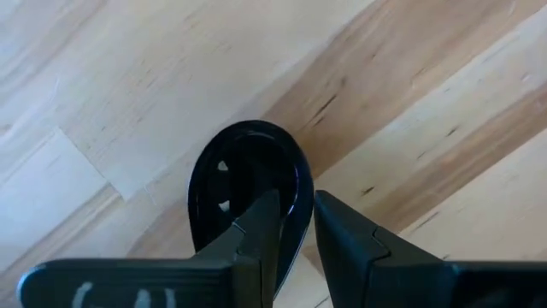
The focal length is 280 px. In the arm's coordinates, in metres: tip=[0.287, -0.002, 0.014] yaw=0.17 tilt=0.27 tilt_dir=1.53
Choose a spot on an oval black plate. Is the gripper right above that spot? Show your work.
Oval black plate: at (244, 167)
Spot straight below the gripper: (300, 202)
Error right in the picture ≈ -0.022 m
Error up in the picture ≈ 0.015 m
Picture right, in the arm's axes = (cos(yaw), sin(yaw)) = (cos(0.17), sin(0.17)) = (0.986, 0.169)
Picture up, in the arm's axes = (-sin(yaw), cos(yaw)) = (-0.169, 0.986)
Move = error right × picture right + error up × picture up = -0.022 × (0.986, 0.169) + 0.015 × (-0.169, 0.986) = (-0.024, 0.011) m
New position = tip + move = (0.287, -0.002) + (-0.024, 0.011) = (0.263, 0.009) m
Distance to move = √((-0.024)² + 0.011²) = 0.026 m
Lined up (within 0.02 m)? 0.026 ≥ 0.02, so no
